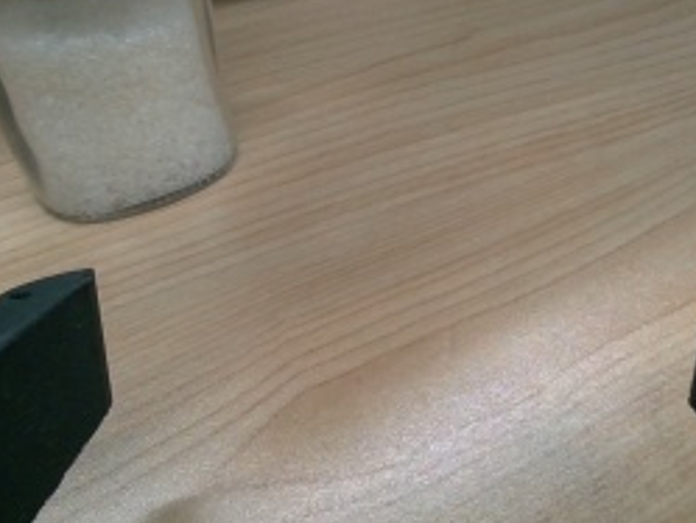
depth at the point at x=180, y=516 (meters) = 0.14
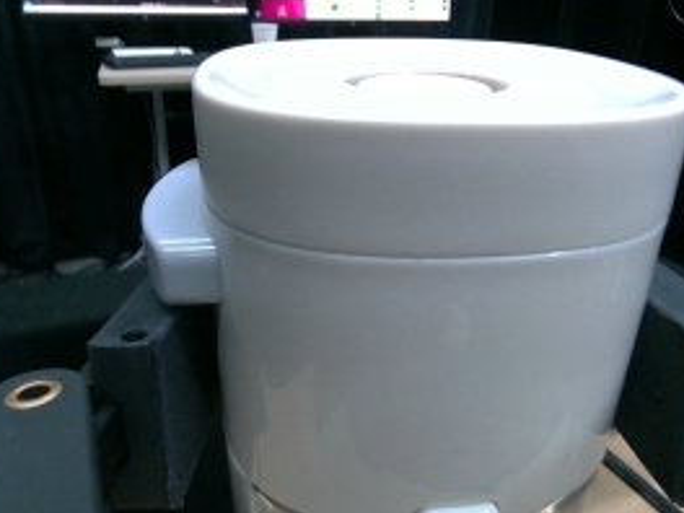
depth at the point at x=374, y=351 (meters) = 0.06
